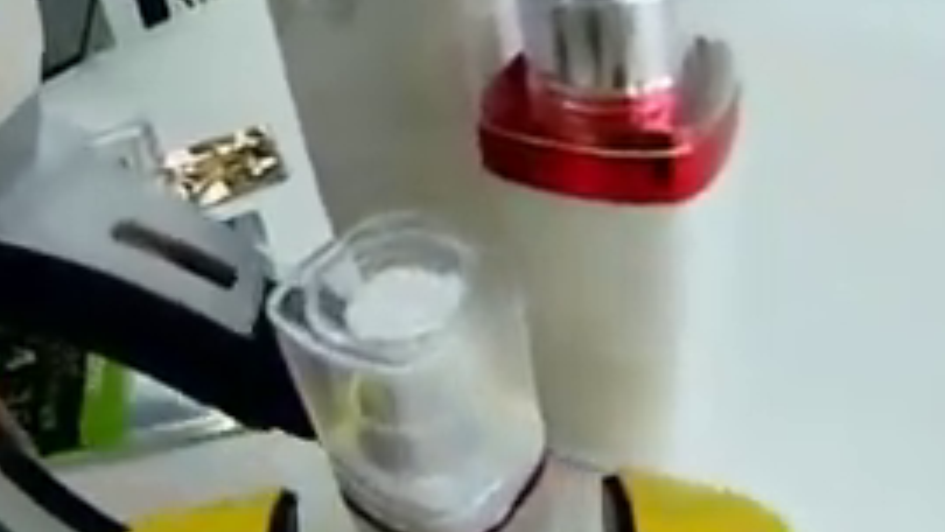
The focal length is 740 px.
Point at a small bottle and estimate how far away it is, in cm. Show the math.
Position in the image: (610, 120)
Edge pixels: (481, 150), (729, 150)
Apparent size = 729 - 481 = 248 px
Actual size: about 3.7 cm
Depth = focal length * actual size / apparent size = 740 * 3.7 / 248 = 11.0 cm
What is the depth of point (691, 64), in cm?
10.0
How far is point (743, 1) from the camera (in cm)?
45.8
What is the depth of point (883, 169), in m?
0.281
